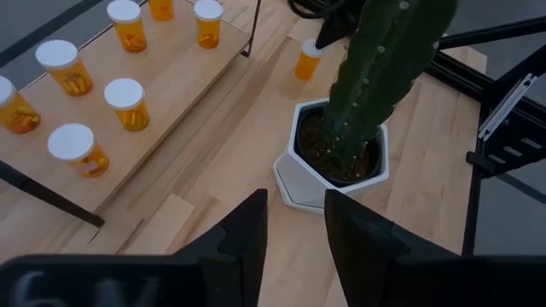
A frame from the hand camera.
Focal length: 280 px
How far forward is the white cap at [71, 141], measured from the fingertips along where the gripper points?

19.3 cm.

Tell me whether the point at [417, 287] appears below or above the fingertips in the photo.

Below.

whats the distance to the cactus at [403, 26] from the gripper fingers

15.8 cm.

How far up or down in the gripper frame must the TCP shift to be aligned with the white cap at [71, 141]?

3.4 cm down.

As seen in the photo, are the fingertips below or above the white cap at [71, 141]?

Below.

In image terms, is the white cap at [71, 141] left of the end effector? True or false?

True.

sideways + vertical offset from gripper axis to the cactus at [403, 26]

7.9 cm right / 7.5 cm up.

